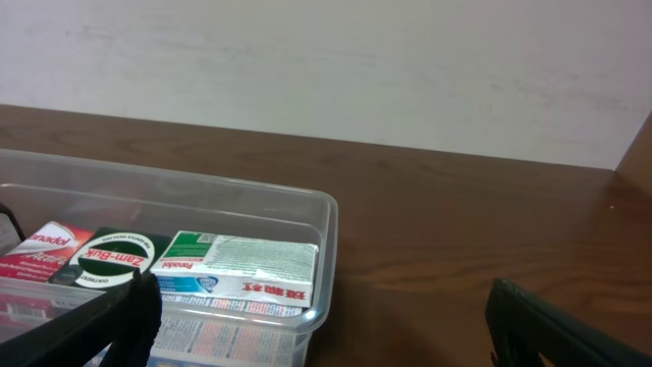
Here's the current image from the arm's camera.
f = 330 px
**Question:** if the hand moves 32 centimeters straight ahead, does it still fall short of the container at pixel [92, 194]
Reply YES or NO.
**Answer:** NO

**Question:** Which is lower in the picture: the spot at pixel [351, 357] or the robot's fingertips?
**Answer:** The spot at pixel [351, 357]

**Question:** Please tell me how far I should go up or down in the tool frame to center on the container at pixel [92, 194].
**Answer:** Down: 6.1 centimeters

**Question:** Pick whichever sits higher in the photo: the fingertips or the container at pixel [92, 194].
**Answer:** The container at pixel [92, 194]

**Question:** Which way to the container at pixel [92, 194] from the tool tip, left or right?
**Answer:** Left

